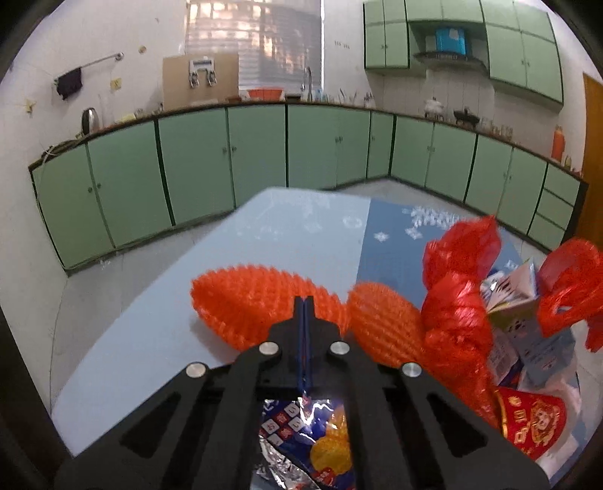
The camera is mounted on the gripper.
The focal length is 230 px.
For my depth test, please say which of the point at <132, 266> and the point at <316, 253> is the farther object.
The point at <132, 266>
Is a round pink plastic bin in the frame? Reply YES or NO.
NO
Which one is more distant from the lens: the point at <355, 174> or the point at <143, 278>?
The point at <355, 174>
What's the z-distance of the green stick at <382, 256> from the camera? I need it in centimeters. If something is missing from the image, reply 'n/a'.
n/a
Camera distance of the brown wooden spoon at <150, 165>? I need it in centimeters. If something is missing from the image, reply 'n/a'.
n/a
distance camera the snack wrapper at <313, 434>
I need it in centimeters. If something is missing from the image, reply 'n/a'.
10.5cm
